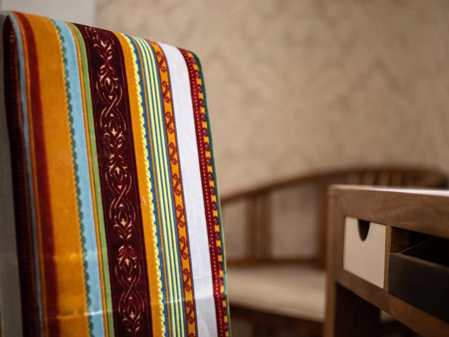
Of the curved chair backrest located at (300,214) and the drawer front located at (364,251), the more remote from the camera is the curved chair backrest.
